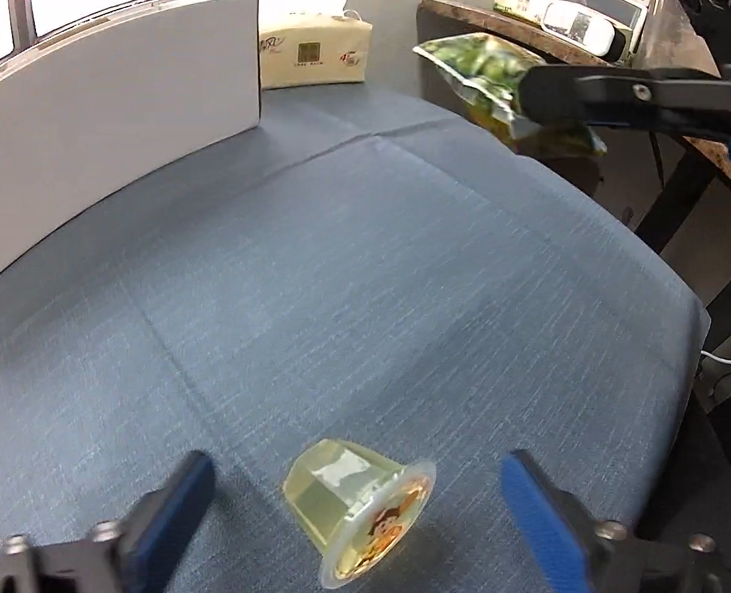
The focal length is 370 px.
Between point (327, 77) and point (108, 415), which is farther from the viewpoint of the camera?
point (327, 77)

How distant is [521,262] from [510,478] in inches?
5.53

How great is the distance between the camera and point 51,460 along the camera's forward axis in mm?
99

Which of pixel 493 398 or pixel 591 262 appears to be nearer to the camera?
pixel 493 398

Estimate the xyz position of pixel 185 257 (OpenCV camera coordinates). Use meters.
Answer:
(-0.093, -0.023, 0.176)

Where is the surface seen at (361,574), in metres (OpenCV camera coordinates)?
(-0.001, 0.088, 0.094)

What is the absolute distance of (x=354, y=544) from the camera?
0.08 metres

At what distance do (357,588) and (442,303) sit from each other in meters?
0.13

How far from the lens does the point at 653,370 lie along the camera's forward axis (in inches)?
6.62

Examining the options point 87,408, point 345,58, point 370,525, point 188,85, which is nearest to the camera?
point 370,525

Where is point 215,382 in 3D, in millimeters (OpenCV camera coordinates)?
(-59, 33, 134)

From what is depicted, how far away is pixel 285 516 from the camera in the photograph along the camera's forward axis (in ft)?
0.35

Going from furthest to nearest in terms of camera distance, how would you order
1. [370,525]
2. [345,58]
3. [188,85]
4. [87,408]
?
1. [345,58]
2. [188,85]
3. [87,408]
4. [370,525]

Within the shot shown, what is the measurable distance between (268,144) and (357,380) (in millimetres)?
204

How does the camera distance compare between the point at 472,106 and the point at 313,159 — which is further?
the point at 313,159

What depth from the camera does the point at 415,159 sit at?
0.26 metres

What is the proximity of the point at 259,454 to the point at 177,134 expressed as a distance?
23.1 centimetres

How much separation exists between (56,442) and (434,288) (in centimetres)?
19.1

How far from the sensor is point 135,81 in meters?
0.17

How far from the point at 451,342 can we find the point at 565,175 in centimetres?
121.7

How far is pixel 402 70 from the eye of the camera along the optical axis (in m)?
0.63

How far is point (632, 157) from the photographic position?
86.6cm

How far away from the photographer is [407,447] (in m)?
0.13
